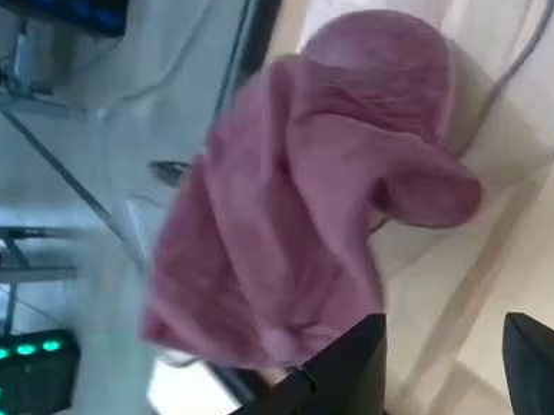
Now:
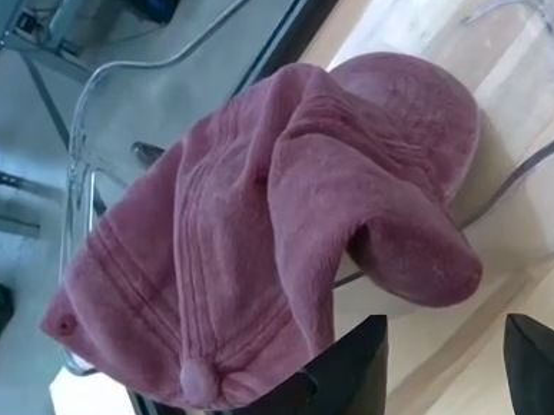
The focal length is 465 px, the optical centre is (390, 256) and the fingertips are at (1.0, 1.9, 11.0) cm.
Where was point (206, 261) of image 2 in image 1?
[257, 246]
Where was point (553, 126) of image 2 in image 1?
[520, 38]
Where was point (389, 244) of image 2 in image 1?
[404, 189]
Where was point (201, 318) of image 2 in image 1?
[267, 293]
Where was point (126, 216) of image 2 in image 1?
[178, 228]
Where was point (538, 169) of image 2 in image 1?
[512, 84]
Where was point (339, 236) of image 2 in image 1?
[364, 194]
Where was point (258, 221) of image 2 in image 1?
[291, 200]
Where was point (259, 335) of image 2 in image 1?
[319, 292]
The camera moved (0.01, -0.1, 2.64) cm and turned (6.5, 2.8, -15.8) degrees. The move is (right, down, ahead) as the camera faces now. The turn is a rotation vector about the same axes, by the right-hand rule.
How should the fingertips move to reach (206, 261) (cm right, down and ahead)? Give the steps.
In image 1: (257, 246)
Lens distortion: small
With the camera's turn undone = (257, 246) rotated by (-6.5, -2.8, 15.8) degrees = (233, 259)
Shift in x = 233 - 206 = 27 px
Pixels from centre = 233 - 390 = -157 px
Depth = (focal length · move right - pixels from centre · move ahead) / shift = (465 · 0.01 - (-157) · 2.64) / 27 = (4.65 - (-414.48)) / 27 = 419.13 / 27 = 15.5 cm
Right of the camera = (x - centre x) · depth / focal length = (206 - 390) · 15.5 / 465 = -6.1 cm
Down from the camera = (y - centre y) · depth / focal length = (261 - 256) · 15.5 / 465 = 0.2 cm
From the fingertips = (right, down, depth) - fingertips = (-6.1, 0.2, 15.5) - (1.0, 1.9, 11.0) = (-7.1, -1.7, 4.5) cm
Between the fingers? no
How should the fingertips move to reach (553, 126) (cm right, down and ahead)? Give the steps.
In image 1: (520, 38)
Lens distortion: small
With the camera's turn undone = (520, 38) rotated by (-6.5, -2.8, 15.8) degrees = (536, 139)
Shift in x = 536 - 553 = -17 px
Pixels from centre = 536 - 390 = 146 px
Depth = (focal length · move right - pixels from centre · move ahead) / shift = (465 · 0.01 - 146 · 2.64) / (-17) = (4.65 - 385.44) / (-17) = -380.79 / (-17) = 22.4 cm
Right of the camera = (x - centre x) · depth / focal length = (553 - 390) · 22.4 / 465 = 7.9 cm
Down from the camera = (y - centre y) · depth / focal length = (126 - 256) · 22.4 / 465 = -6.3 cm
From the fingertips = (right, down, depth) - fingertips = (7.9, -6.3, 22.4) - (1.0, 1.9, 11.0) = (6.9, -8.2, 11.4) cm
Between the fingers? no
